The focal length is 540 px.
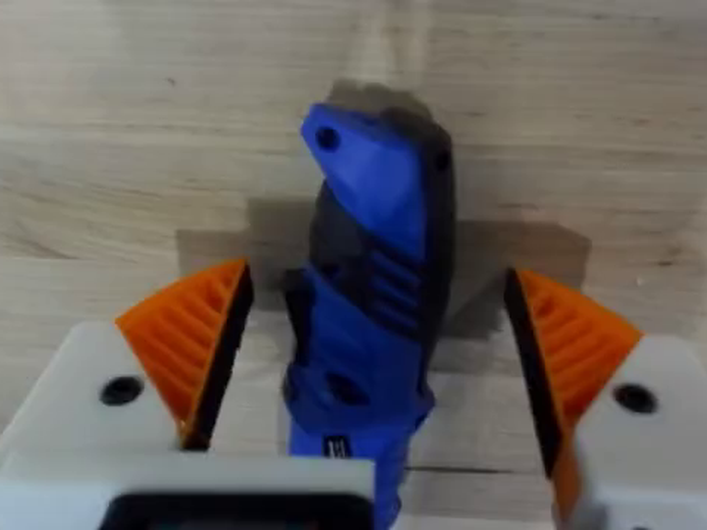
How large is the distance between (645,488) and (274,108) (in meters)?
0.149

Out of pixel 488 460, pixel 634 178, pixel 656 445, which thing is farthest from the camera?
pixel 488 460

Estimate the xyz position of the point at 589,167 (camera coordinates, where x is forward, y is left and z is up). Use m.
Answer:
(0.184, -0.082, 0.034)

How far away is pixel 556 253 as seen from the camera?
200 mm

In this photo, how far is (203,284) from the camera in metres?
0.181

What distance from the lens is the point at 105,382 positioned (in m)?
0.152

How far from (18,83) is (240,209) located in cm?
8.4

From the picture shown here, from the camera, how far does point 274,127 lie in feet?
0.605

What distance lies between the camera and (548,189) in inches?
7.44

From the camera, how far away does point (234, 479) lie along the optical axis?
0.117m

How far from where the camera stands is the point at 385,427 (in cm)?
19.8

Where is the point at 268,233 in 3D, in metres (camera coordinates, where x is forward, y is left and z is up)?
(0.203, 0.032, 0.012)

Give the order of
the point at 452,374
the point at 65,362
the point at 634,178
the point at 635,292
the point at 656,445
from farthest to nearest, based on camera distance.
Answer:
the point at 452,374 > the point at 635,292 > the point at 634,178 > the point at 65,362 > the point at 656,445

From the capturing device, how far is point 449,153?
0.528 ft

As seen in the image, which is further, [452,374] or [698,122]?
[452,374]

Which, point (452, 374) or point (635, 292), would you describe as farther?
point (452, 374)

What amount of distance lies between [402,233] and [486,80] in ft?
0.194

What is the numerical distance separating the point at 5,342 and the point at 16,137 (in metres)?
0.095

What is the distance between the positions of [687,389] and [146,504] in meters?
0.122

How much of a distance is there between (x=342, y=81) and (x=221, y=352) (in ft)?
0.314

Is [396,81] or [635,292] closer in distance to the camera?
[396,81]

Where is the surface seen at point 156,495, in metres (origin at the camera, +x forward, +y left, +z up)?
(0.115, 0.041, -0.049)

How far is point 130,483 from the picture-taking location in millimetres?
118
